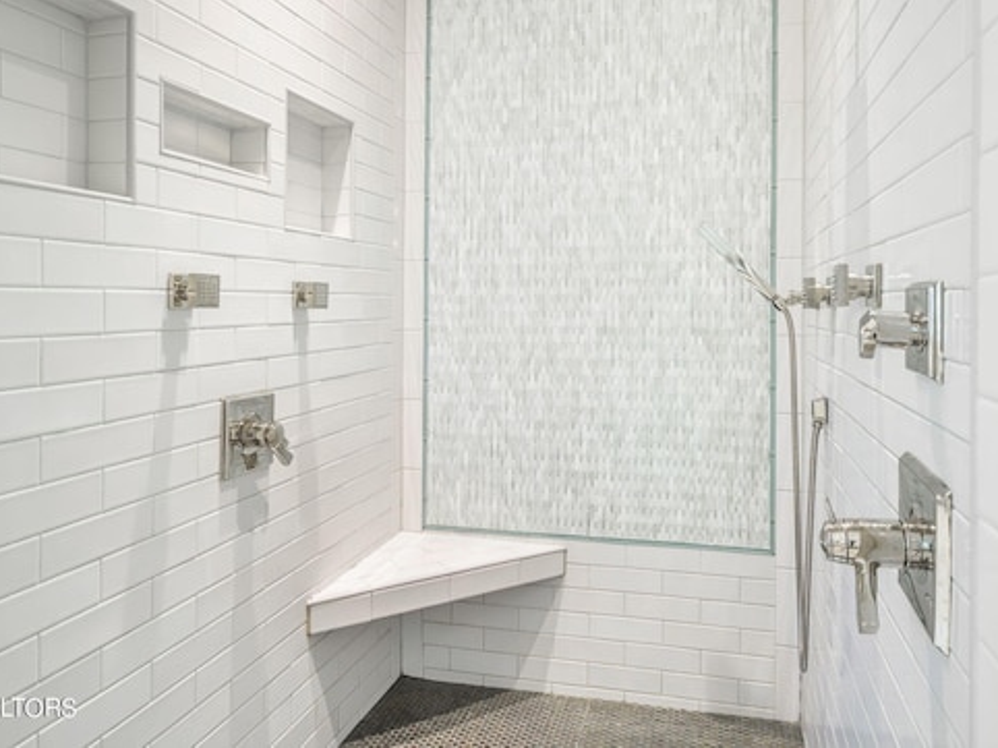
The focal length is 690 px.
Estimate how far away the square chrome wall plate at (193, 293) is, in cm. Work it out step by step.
Opposite edges: (167, 291), (220, 291)
Physical span ≈ 10.7 cm
Span in pixels = 220 - 167 = 53 px
Distance = focal length · physical span / span in pixels = 690 · 10.7 / 53 = 139.3 cm
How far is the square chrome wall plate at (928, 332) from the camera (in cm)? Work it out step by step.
Opposite edges: (926, 281), (924, 376)
Physical span ≈ 11.0 cm
Span in pixels = √((926 - 924)² + (376 - 281)²) = 95 px
Distance = focal length · physical span / span in pixels = 690 · 11.0 / 95 = 79.9 cm
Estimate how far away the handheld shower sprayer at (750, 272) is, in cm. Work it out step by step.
Opposite edges: (702, 227), (786, 310)
Physical span ≈ 31.5 cm
Span in pixels = √((786 - 702)² + (310 - 227)²) = 118 px
Distance = focal length · physical span / span in pixels = 690 · 31.5 / 118 = 184.2 cm
